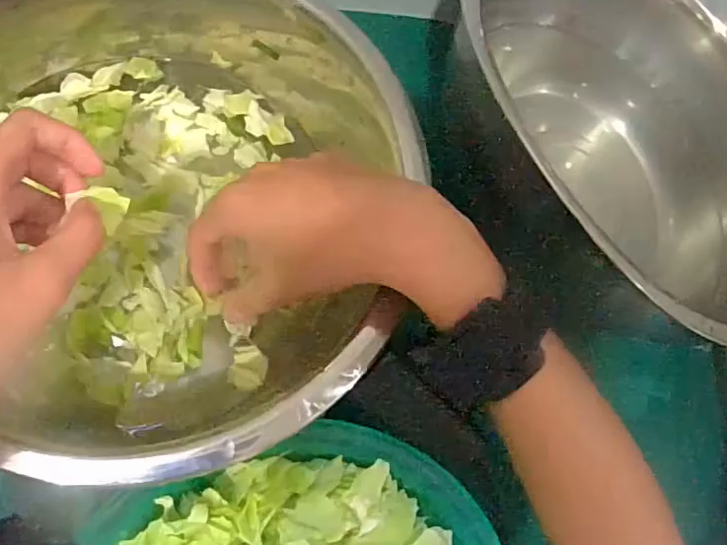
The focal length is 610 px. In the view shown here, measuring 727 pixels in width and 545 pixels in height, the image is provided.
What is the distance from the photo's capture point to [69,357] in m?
0.299

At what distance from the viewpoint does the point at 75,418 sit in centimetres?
29.6

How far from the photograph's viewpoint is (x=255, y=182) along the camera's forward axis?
28.2 centimetres

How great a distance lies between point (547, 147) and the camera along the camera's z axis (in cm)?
48.9

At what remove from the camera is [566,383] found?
0.241 meters
